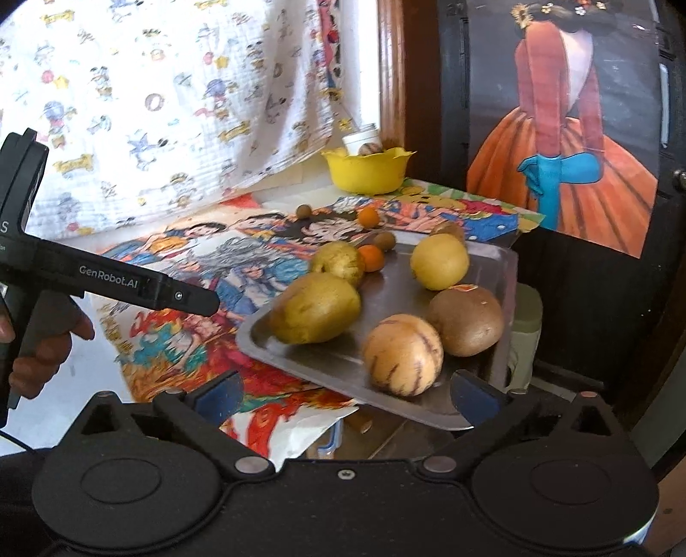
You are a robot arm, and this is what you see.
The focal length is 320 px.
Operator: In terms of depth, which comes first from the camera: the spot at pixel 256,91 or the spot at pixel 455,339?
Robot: That would be the spot at pixel 455,339.
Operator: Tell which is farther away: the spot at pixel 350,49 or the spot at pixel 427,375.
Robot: Looks like the spot at pixel 350,49.
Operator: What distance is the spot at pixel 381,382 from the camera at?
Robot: Looks like 19.4 cm.
